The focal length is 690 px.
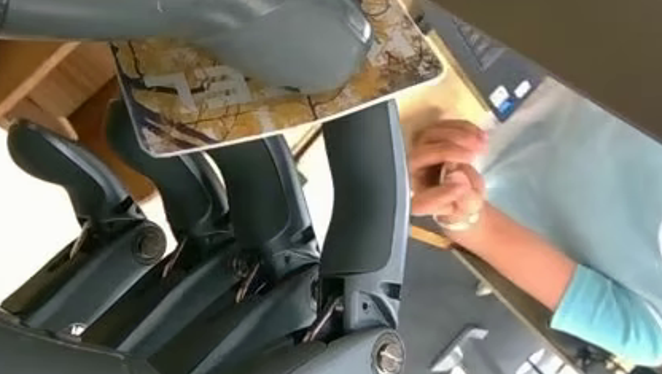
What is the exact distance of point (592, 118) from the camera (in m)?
0.956

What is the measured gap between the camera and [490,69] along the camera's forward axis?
0.461m

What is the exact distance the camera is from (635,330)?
2.780 ft

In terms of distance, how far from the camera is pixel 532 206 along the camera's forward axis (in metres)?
0.991

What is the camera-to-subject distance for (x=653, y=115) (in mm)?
290

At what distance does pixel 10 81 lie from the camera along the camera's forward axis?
0.243 meters
